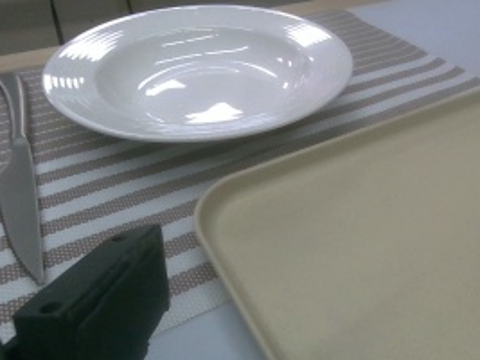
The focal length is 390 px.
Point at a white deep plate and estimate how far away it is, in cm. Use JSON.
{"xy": [196, 72], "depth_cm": 31.8}
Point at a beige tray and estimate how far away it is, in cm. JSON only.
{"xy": [358, 233], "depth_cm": 20.8}
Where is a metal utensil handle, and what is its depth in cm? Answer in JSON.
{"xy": [8, 80], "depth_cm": 30.5}
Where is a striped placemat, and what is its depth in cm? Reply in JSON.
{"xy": [119, 184], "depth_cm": 23.0}
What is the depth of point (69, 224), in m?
0.208
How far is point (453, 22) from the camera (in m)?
0.430
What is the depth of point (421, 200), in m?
0.227
